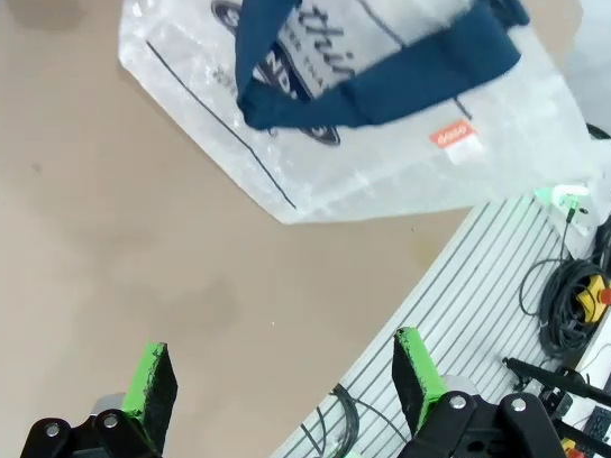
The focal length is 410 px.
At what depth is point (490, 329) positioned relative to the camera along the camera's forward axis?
711 mm

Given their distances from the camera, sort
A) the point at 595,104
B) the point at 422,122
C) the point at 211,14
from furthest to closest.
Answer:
the point at 595,104 > the point at 211,14 > the point at 422,122

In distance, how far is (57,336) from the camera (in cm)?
36.5

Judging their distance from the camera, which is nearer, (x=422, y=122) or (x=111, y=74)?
(x=422, y=122)

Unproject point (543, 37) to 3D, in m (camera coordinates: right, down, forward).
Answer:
(0.388, -0.312, 0.531)

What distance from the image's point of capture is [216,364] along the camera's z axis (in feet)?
1.373

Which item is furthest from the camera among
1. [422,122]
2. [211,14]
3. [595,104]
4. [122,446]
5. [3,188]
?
[595,104]

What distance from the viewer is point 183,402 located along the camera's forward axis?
1.347 feet

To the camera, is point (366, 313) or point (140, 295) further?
point (366, 313)

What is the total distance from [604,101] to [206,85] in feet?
4.419

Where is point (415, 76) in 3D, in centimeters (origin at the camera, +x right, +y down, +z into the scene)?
(6.1, -8.4, 20.9)

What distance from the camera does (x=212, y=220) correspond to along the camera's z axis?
40.7 centimetres

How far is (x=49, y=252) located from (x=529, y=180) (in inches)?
17.04

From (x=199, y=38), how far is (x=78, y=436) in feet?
1.060

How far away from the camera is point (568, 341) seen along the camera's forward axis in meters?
0.758

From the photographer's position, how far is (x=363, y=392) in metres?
0.636

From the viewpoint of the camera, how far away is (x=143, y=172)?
0.382 m

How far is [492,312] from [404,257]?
0.357m

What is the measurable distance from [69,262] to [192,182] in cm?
15.4

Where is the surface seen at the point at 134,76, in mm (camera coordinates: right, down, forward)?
(-173, -156, 370)

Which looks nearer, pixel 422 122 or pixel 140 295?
pixel 422 122

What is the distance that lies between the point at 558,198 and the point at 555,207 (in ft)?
0.072

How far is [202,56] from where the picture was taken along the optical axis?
33.3 cm
